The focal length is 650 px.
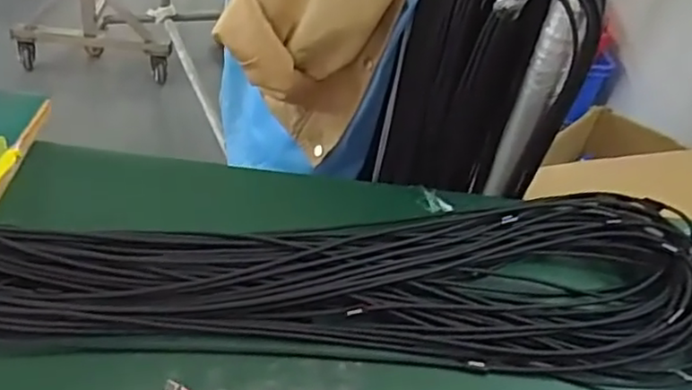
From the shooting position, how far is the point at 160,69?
6.607 feet

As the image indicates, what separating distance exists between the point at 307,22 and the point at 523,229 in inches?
12.16

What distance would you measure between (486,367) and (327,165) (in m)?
0.37

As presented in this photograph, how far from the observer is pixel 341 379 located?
48.6 cm

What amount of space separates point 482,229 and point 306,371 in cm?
22.0

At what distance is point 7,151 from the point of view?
0.58 meters

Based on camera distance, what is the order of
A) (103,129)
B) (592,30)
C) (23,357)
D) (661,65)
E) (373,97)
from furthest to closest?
(661,65) > (103,129) > (373,97) > (592,30) > (23,357)

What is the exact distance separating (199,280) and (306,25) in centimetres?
32.3

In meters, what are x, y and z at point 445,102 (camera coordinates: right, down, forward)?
(0.098, -0.092, 0.659)

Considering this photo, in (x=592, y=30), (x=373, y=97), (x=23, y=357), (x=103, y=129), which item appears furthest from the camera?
(x=103, y=129)

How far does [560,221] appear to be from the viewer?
0.63 metres

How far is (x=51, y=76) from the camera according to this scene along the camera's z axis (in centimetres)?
192.9

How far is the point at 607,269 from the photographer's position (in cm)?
60.9

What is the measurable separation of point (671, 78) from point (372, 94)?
155.2cm

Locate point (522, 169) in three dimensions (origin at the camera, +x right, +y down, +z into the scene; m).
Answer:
(0.172, -0.026, 0.661)

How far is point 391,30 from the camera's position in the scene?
692 millimetres

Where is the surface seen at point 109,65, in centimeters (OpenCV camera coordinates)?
(-78.0, -43.0, 206.9)

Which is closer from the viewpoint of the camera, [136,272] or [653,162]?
[136,272]

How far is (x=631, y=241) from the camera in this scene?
1.977ft

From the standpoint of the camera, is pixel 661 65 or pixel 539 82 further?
pixel 661 65

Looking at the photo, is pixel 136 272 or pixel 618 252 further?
pixel 618 252

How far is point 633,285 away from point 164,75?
1.72 m

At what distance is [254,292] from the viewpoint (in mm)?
512
